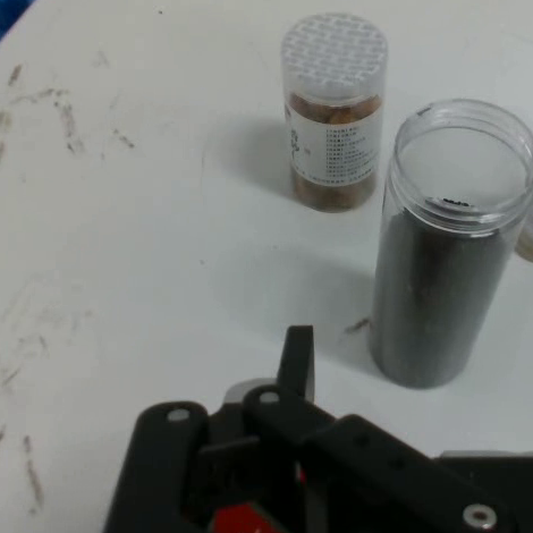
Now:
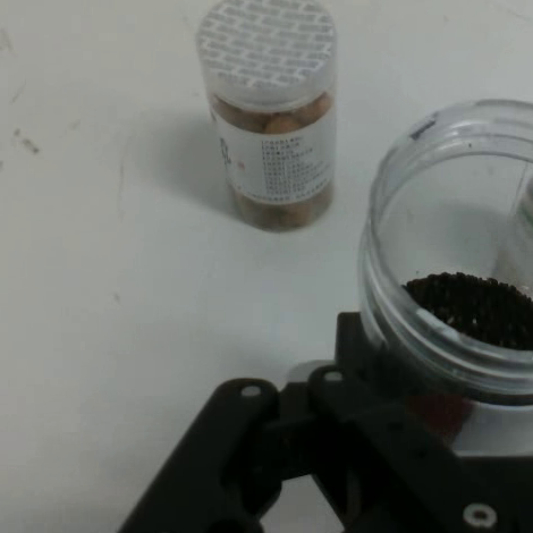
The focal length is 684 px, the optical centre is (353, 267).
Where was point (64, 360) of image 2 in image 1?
[161, 308]
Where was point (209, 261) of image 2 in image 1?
[275, 234]
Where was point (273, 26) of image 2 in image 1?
[339, 41]
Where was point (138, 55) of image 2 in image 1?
[213, 71]
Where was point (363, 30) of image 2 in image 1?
[399, 52]
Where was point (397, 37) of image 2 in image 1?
[427, 58]
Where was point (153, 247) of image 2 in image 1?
[230, 223]
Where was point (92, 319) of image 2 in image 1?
[182, 277]
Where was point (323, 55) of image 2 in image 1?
[378, 62]
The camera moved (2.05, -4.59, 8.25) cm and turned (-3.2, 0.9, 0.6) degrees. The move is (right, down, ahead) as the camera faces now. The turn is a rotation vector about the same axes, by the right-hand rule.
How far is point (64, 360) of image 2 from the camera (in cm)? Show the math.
Match in image 1: (161, 308)
Lens distortion: small
Corrected for the turn = (161, 308) rotated by (3.2, -0.9, -0.6) degrees = (150, 272)
Disparity in y = 272 - 360 = -88 px
Pixels from centre = 272 - 267 = 5 px
Depth = (focal length * move down - pixels from centre * move ahead) / disparity = (684 * (-4.59) - 5 * 8.25) / (-88) = (-3139.56 - 41.25) / (-88) = -3180.81 / (-88) = 36.1 cm
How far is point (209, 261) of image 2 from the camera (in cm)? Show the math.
Match in image 1: (275, 234)
Lens distortion: small
Corrected for the turn = (275, 234) rotated by (3.2, -0.9, -0.6) degrees = (263, 196)
Disparity in y = 196 - 261 = -65 px
Pixels from centre = 196 - 267 = -71 px
Depth = (focal length * move down - pixels from centre * move ahead) / disparity = (684 * (-4.59) - (-71) * 8.25) / (-65) = (-3139.56 - (-585.75)) / (-65) = -2553.81 / (-65) = 39.3 cm
